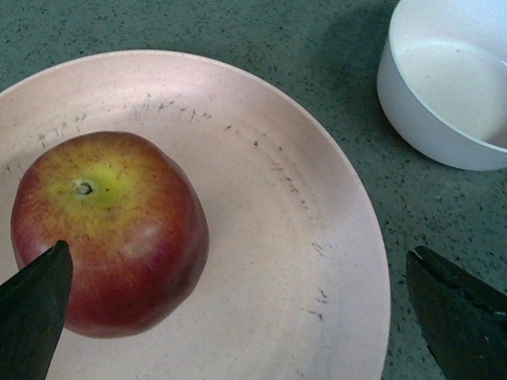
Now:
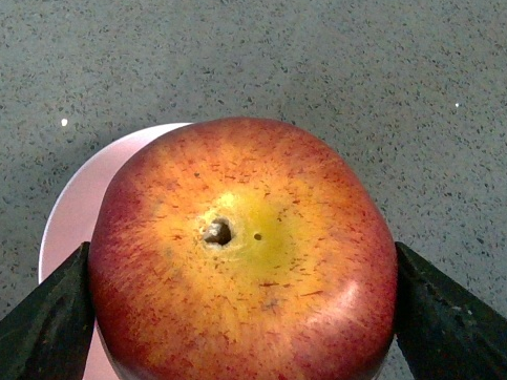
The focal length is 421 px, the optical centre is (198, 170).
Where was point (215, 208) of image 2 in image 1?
moved
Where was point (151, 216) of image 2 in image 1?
moved
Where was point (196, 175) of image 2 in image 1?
moved
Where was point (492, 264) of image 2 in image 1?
out of view
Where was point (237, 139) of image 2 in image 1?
moved
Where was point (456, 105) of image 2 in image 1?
out of view
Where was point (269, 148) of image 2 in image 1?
moved
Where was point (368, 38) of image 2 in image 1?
out of view
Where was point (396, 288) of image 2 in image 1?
on the gripper
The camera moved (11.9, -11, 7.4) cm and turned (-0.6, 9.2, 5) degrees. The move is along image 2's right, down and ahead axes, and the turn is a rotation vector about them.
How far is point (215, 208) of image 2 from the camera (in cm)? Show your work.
In image 1: it moved, so can't triangulate
Depth ~ 8.3 cm
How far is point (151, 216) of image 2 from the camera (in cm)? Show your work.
In image 1: it moved, so can't triangulate
Depth ~ 8.3 cm
